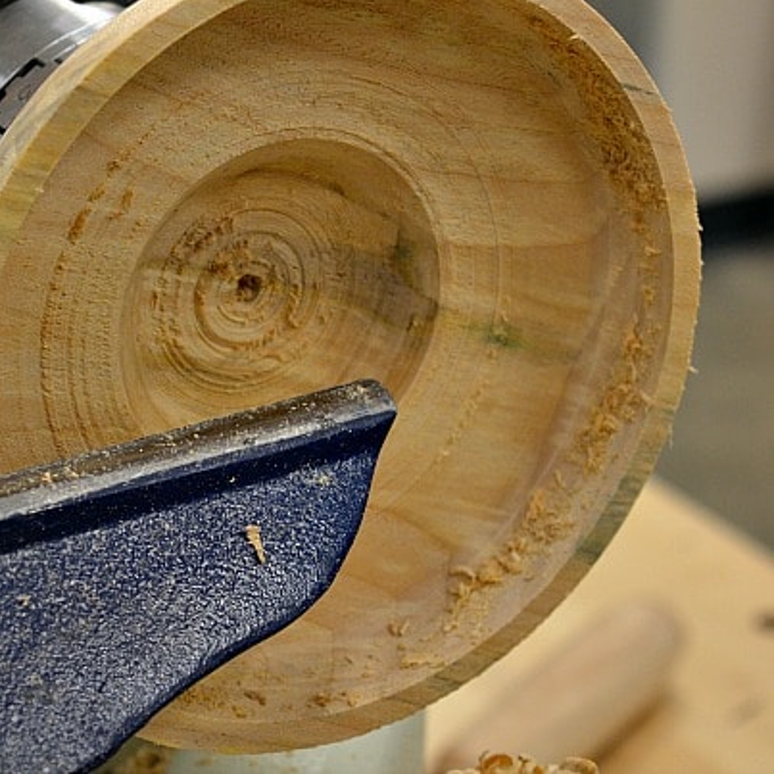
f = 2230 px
**Which one is more in the foreground, the wooden bowl blank or the surface at (131,615)?**
surface at (131,615)

**How far is the surface at (221,60) from me, looking through this camera? Use m. Round it. Leave out the unit.**
0.47

**Give the depth of the surface at (48,598) relative to the camera. Use m. Round it. Leave out the unit.**
0.44

**Check whether the distance from the camera to the surface at (91,221) is below 1.2 m. Reply YES or NO.**
YES

**Tell me how far it is between the surface at (91,221) and the wooden bowl blank at pixel (333,269). Use m. Round it. Leave out the unit.**
0.09

